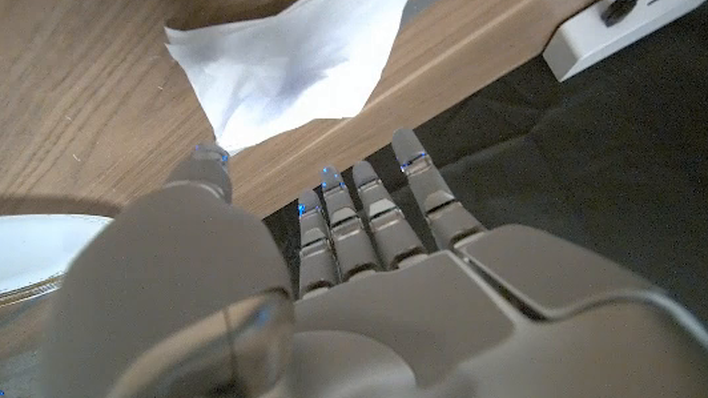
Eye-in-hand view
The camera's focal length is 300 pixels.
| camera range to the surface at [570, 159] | 398 mm. |
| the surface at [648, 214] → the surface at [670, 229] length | 24 mm. |
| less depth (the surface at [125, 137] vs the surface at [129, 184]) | The surface at [125, 137]. |
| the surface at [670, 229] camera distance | 374 mm. |
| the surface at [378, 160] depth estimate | 485 mm. |
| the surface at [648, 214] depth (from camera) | 377 mm. |
